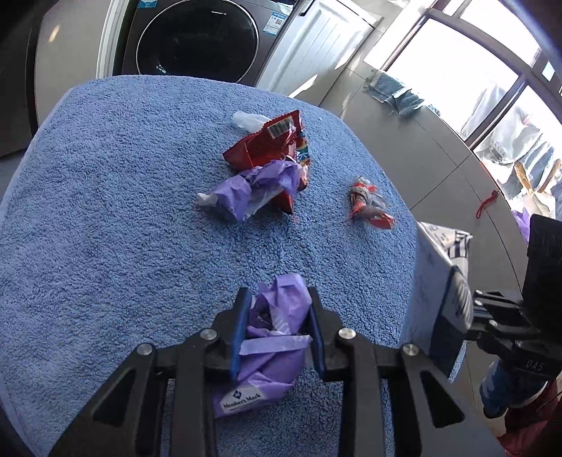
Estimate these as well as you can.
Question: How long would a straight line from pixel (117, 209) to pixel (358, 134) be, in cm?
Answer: 101.7

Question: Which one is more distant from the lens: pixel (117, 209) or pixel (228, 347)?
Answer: pixel (117, 209)

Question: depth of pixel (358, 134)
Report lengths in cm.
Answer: 88.4

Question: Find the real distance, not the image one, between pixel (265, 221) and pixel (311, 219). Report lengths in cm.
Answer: 5.2

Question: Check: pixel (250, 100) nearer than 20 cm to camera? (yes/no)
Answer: No

